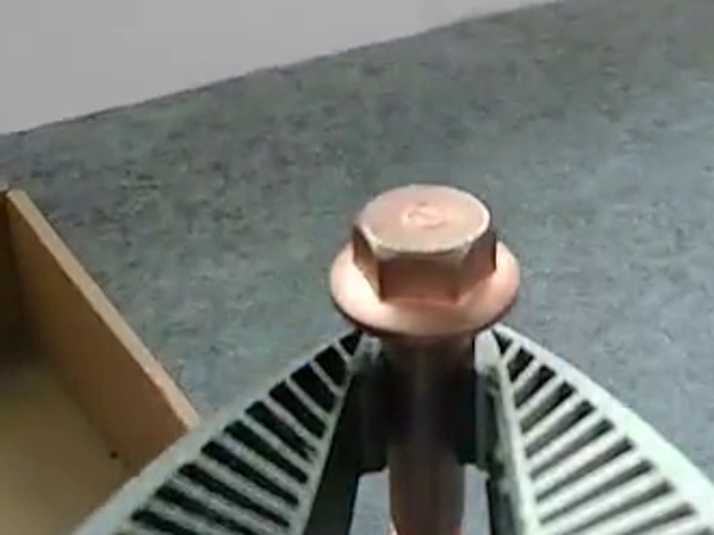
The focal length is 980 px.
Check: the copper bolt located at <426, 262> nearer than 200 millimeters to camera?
yes

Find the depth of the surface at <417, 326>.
100 millimeters

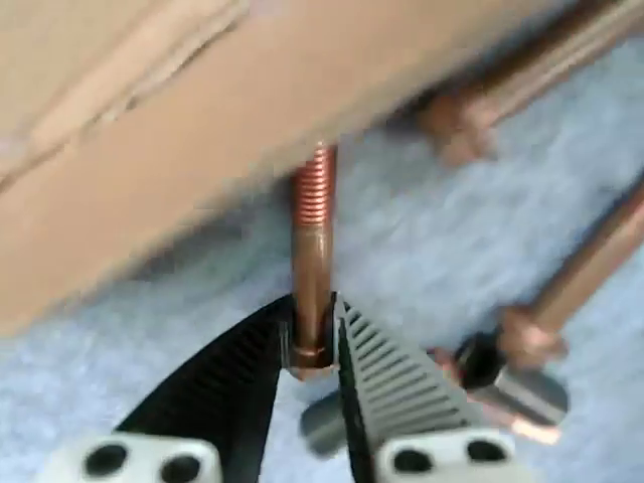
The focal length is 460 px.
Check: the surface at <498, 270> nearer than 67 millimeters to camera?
no

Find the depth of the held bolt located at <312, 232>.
100 millimeters

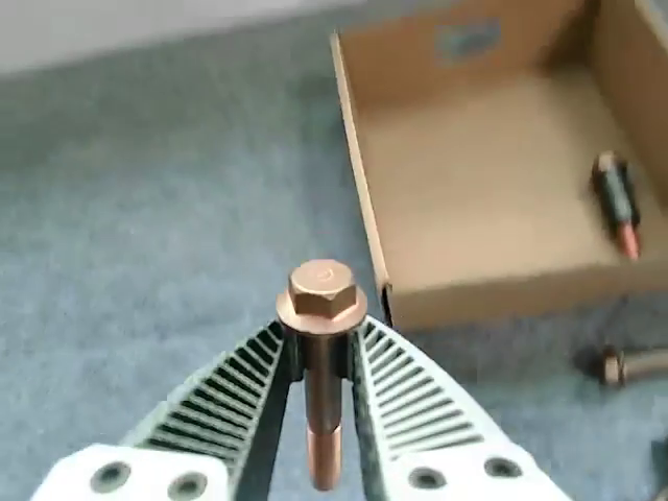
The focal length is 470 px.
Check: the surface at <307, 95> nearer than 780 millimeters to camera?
yes

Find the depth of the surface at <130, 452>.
73 millimeters

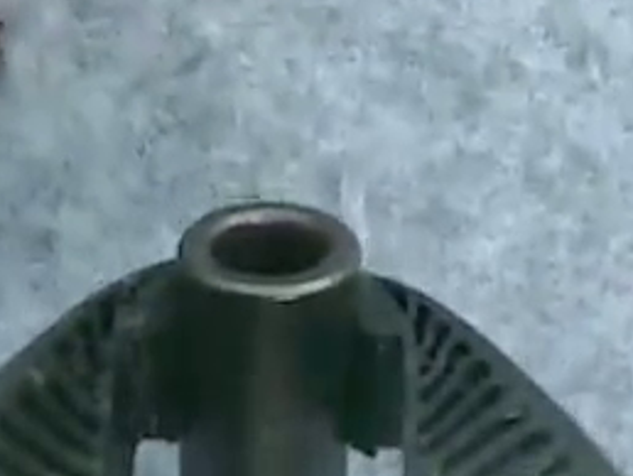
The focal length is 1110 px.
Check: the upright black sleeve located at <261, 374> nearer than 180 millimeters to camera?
yes

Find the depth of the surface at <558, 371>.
142 millimeters

